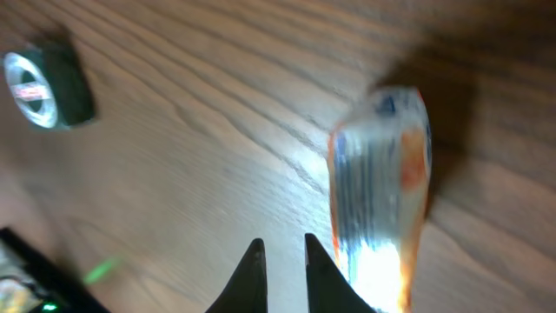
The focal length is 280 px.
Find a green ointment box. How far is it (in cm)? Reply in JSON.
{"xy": [45, 78], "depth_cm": 20.7}
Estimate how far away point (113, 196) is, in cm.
27.8
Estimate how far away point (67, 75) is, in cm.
21.5
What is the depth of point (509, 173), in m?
0.112
